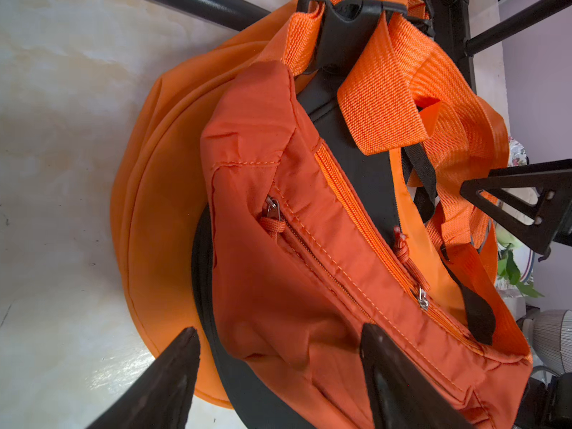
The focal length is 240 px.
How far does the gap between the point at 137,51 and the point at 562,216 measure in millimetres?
344

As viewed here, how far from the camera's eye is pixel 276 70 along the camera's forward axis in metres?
0.115

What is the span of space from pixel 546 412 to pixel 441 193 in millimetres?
302

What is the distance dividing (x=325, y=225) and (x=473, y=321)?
0.679 ft

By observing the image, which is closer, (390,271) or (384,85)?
(384,85)

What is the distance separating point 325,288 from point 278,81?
109mm

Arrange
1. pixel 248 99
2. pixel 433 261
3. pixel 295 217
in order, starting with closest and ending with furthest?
pixel 248 99 → pixel 295 217 → pixel 433 261

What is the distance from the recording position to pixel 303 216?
5.38 inches

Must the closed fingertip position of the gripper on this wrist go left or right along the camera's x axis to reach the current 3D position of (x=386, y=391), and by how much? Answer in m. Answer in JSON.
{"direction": "right", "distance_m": 0.035}

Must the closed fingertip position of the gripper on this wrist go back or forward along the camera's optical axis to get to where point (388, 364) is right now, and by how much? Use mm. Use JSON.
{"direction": "back", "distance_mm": 19}

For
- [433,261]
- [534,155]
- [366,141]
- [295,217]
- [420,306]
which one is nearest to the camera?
[295,217]

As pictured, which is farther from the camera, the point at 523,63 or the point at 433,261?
the point at 523,63

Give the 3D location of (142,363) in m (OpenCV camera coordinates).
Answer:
(-0.094, 0.091, 0.157)

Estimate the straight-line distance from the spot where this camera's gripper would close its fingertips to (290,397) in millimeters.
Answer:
27

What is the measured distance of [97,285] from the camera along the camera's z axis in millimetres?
145

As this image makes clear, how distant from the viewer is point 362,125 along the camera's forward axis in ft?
0.498

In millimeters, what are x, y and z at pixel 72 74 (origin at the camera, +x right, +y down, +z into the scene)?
(-131, -80, 139)

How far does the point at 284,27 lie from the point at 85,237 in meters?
0.160

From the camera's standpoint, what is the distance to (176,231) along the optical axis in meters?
0.136

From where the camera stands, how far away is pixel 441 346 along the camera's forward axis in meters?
0.183

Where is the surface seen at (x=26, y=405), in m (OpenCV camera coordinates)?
(-0.139, 0.096, 0.127)

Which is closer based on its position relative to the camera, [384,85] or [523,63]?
[384,85]

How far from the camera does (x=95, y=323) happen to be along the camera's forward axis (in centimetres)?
14.4

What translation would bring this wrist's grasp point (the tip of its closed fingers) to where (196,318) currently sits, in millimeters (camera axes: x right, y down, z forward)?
(-51, 12, 49)

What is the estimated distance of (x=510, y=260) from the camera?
0.420 metres

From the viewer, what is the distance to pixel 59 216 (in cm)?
13.5

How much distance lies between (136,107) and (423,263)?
0.265m
